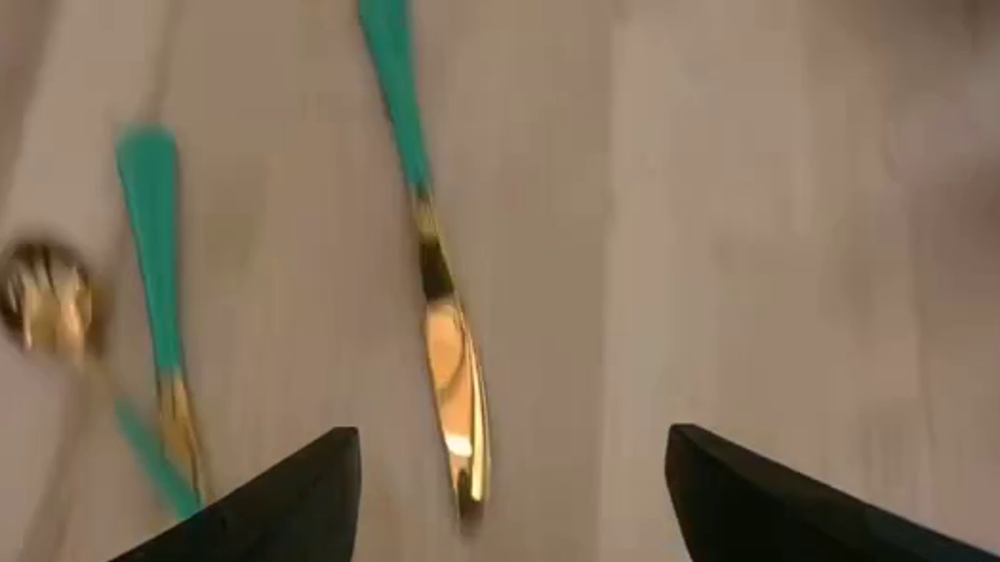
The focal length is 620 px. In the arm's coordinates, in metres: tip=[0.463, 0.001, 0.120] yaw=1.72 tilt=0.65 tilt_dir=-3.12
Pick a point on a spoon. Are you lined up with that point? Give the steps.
Spoon: at (40, 301)
Going straight down, the gripper lands at: (449, 491)
Gap right in the picture: about -0.147 m
Gap up in the picture: about 0.065 m
Picture right, in the arm's axes = (cos(yaw), sin(yaw)) = (cos(1.72), sin(1.72)) = (-0.149, 0.989)
Picture up, in the arm's axes = (-sin(yaw), cos(yaw)) = (-0.989, -0.149)
Move = gap right * picture right + gap up * picture up = -0.147 * (-0.149, 0.989) + 0.065 * (-0.989, -0.149) = (-0.042, -0.155) m
Target = tip + move = (0.463, 0.001) + (-0.042, -0.155) = (0.421, -0.154) m
Distance to move = sqrt((-0.042)^2 + (-0.155)^2) = 0.161 m
Lined up (within 0.02 m)? 0.161 >= 0.02, so no
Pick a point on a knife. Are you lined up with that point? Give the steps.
Knife: at (435, 286)
Going straight down, the gripper lands at: (449, 491)
Gap right in the picture: about -0.006 m
Gap up in the picture: about 0.078 m
Picture right, in the arm's axes = (cos(yaw), sin(yaw)) = (cos(1.72), sin(1.72)) = (-0.149, 0.989)
Picture up, in the arm's axes = (-sin(yaw), cos(yaw)) = (-0.989, -0.149)
Move = gap right * picture right + gap up * picture up = -0.006 * (-0.149, 0.989) + 0.078 * (-0.989, -0.149) = (-0.076, -0.018) m
Target = tip + move = (0.463, 0.001) + (-0.076, -0.018) = (0.387, -0.017) m
Distance to move = sqrt((-0.076)^2 + (-0.018)^2) = 0.078 m
Lined up (within 0.02 m)? 0.078 >= 0.02, so no
